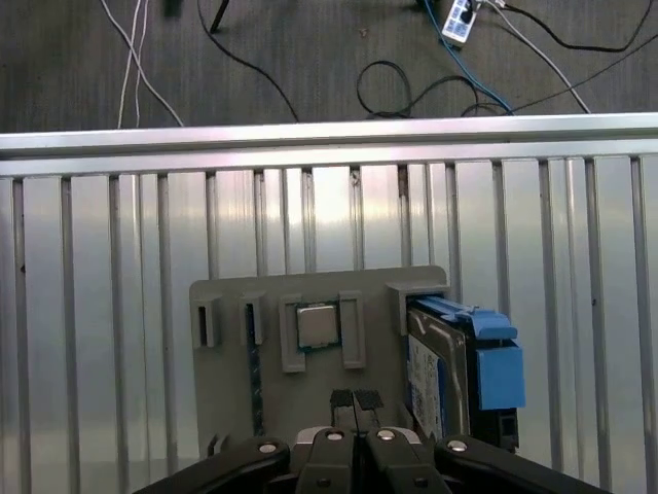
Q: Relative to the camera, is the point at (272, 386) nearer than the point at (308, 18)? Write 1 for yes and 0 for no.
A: 1
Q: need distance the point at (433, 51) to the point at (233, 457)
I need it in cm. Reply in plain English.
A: The distance of the point at (433, 51) from the point at (233, 457) is about 131.4 centimeters.
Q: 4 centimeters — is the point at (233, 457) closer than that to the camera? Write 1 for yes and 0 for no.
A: 0
